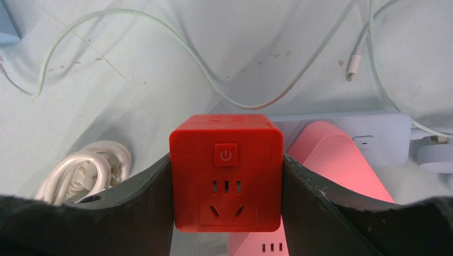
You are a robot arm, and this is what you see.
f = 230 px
(1) Towing the red cube socket and the pale blue power strip away from the lens together, is the pale blue power strip the trailing one?
Solution: no
(2) In OpenGL-style texture coordinates with v = 0 at the bottom of the image, which has the smaller v, the pale blue power strip or the red cube socket?
Solution: the red cube socket
(3) If the pale blue power strip stays put and the red cube socket is nudged sideways toward it, is the red cube socket nudged left or right?
Solution: left
(4) Relative to the gripper in the camera image, which side does the pale blue power strip occupy, right or left?
Solution: left
